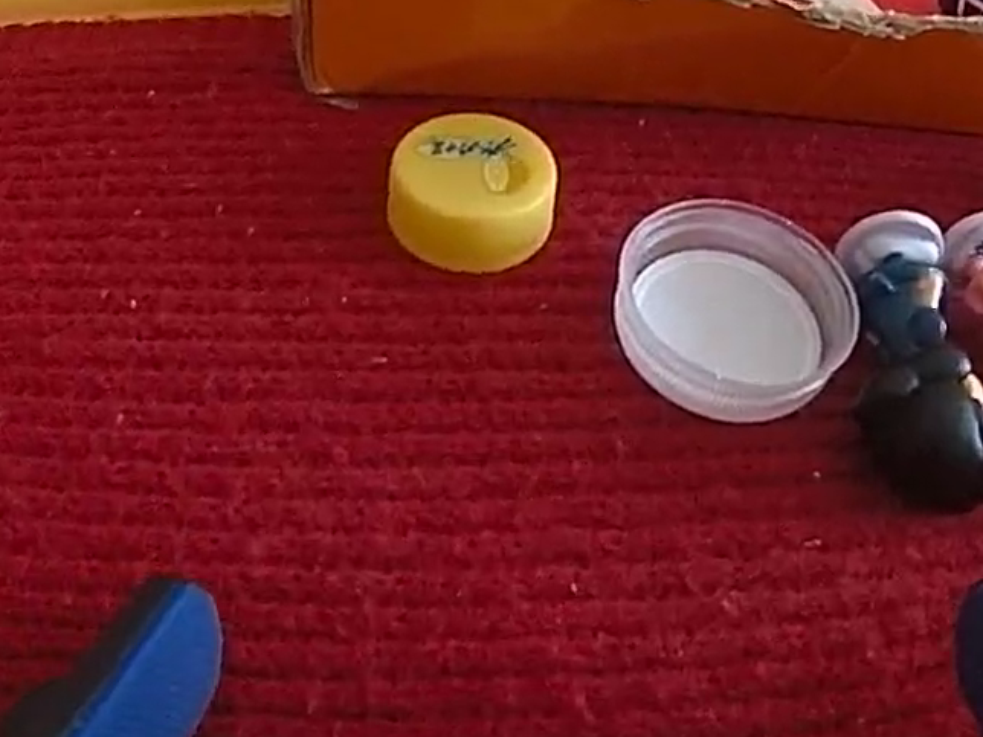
Q1. If the robot shifts sideways to the camera's left, does it go toward or away from the orange cardboard box located at (738, 40)?
A1. Away from.

Q2. If you stood in front of the camera looking at it, would the orange cardboard box located at (738, 40) be on your left?
A2. Yes.

